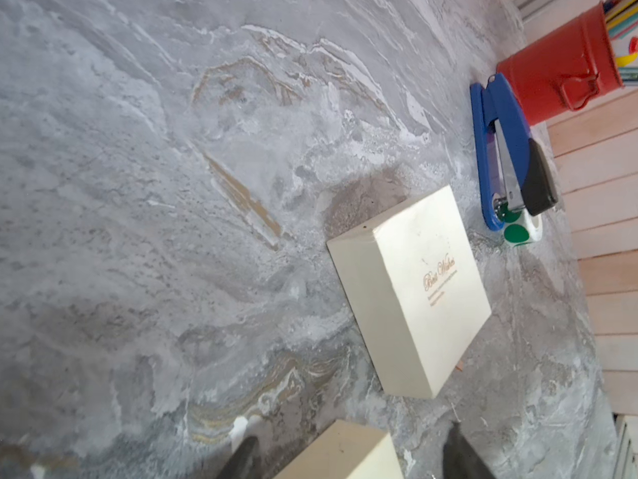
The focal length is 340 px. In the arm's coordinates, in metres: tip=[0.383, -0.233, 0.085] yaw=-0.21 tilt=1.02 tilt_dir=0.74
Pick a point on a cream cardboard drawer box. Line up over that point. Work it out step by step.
Cream cardboard drawer box: pixel (403, 259)
Spot straight below the gripper: (239, 419)
Gap right in the image: about 0.066 m
Gap up in the image: about 0.069 m
Image right, in the arm's axes = (cos(yaw), sin(yaw)) = (cos(-0.21), sin(-0.21)) = (0.978, -0.208)
Image up, in the arm's axes = (-sin(yaw), cos(yaw)) = (0.208, 0.978)
Move = gap right * image right + gap up * image up = 0.066 * (0.978, -0.208) + 0.069 * (0.208, 0.978) = (0.079, 0.054) m
New position = tip + move = (0.383, -0.233) + (0.079, 0.054) = (0.462, -0.179) m
Distance to move = sqrt(0.079^2 + 0.054^2) = 0.096 m
Lined up already (within 0.02 m)? 0.096 >= 0.02, so no
